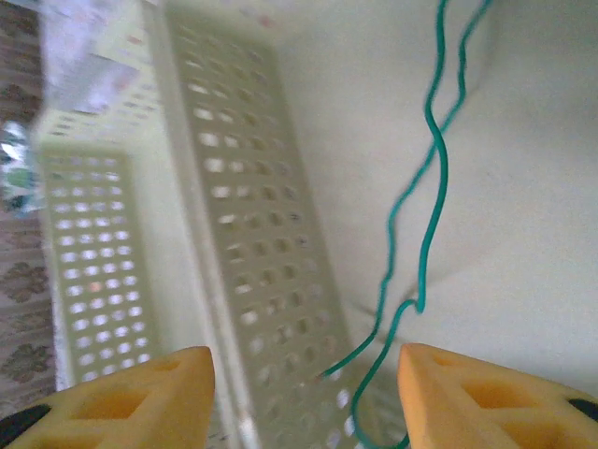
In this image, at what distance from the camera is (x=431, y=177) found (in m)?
0.182

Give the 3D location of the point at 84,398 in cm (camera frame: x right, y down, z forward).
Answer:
(-4.0, 3.2, 6.6)

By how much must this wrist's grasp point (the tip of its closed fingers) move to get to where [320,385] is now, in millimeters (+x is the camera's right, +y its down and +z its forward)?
(9, 49, 97)

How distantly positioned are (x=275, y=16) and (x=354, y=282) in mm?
166

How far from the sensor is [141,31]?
0.220 meters

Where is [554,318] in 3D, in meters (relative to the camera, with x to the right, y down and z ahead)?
(0.107, 0.040, 0.153)

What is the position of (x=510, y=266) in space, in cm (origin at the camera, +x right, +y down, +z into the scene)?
(9.4, 1.9, 16.2)

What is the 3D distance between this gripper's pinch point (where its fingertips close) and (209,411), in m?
0.027

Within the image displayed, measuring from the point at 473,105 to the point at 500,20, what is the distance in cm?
3.7

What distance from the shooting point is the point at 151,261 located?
1.174 feet

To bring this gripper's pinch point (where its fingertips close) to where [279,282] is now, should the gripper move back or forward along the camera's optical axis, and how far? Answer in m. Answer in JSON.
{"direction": "forward", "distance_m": 0.098}

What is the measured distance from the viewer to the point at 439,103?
0.177 meters

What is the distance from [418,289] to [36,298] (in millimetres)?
670

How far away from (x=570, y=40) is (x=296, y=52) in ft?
0.473

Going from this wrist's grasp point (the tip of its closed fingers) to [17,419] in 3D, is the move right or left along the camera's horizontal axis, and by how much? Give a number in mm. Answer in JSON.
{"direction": "left", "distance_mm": 49}

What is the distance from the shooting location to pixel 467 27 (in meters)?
0.166

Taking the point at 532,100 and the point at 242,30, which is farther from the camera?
the point at 242,30

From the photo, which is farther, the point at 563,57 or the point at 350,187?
the point at 350,187

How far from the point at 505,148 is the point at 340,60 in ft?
0.343

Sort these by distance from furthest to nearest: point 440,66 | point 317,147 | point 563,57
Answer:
point 317,147, point 440,66, point 563,57

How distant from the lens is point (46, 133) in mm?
310

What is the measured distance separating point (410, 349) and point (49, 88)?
0.619 meters

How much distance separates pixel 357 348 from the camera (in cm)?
21.0

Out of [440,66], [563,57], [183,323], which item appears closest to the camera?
[563,57]

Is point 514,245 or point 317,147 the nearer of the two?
point 514,245

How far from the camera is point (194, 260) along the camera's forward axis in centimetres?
17.6

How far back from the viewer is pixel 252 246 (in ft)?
0.610
